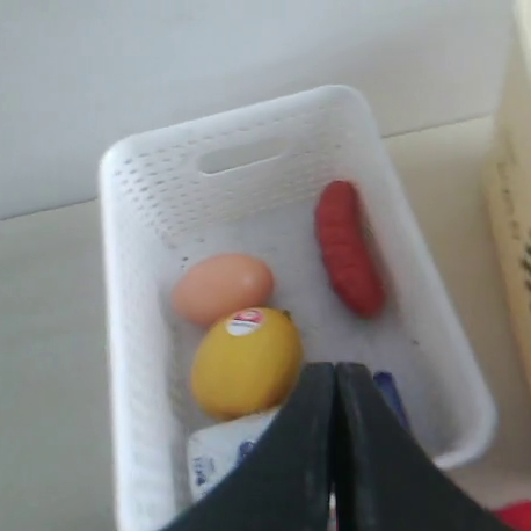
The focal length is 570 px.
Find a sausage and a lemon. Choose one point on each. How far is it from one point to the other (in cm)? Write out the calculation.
Sausage: pixel (350, 266), depth ≈ 32.9 cm
Lemon: pixel (249, 354), depth ≈ 28.1 cm
Difference across the image ≈ 6.6 cm
Depth difference = 32.9 − 28.1 = 4.8 cm
Straight-line distance = √(difference across the image² + depth difference²) = √(6.6² + 4.8²) = 8.2 cm
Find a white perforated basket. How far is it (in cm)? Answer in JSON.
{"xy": [234, 180], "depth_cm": 35.7}
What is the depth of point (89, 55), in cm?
31.9
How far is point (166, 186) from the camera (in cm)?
34.4
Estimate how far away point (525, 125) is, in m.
0.256
